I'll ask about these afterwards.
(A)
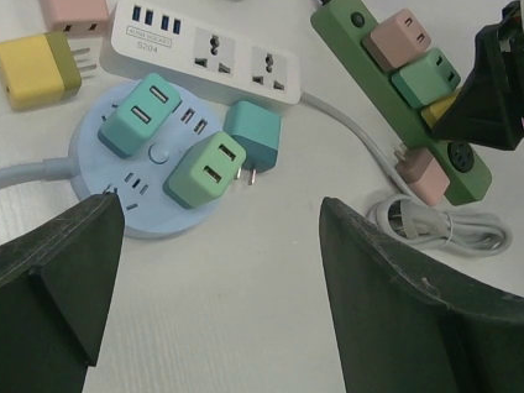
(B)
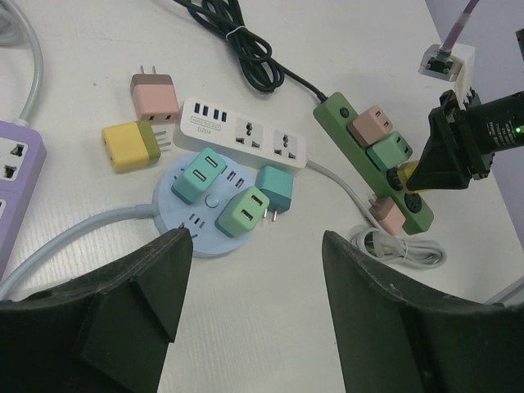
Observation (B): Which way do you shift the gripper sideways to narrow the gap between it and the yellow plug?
left
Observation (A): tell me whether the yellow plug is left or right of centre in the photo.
left
